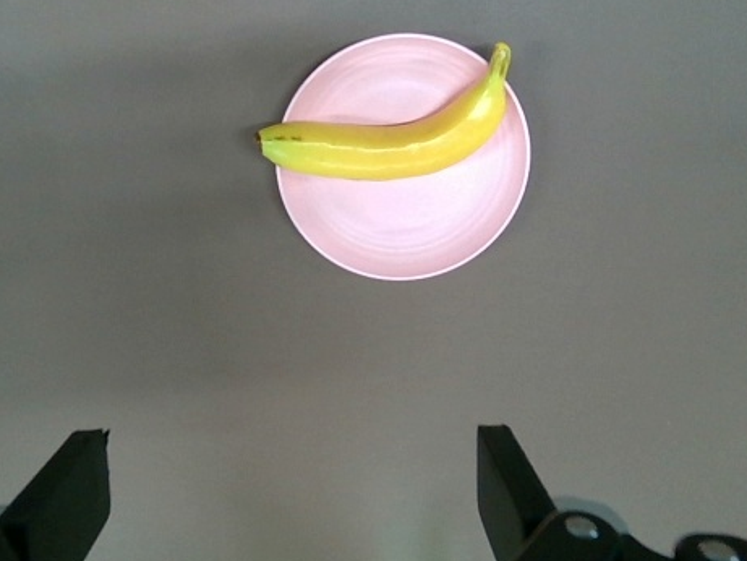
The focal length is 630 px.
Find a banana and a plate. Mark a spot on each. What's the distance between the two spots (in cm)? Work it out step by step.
Banana: at (394, 141), depth: about 46.7 cm
Plate: at (404, 234), depth: about 52.1 cm
Gap across the image: about 7.2 cm
Depth gap = 52.1 - 46.7 = 5.4 cm
Distance = sqrt(gap across the image^2 + depth gap^2) = sqrt(7.2^2 + 5.4^2) = 9.0 cm
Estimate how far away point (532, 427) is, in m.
0.596
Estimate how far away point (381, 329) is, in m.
0.564
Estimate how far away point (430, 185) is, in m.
0.510
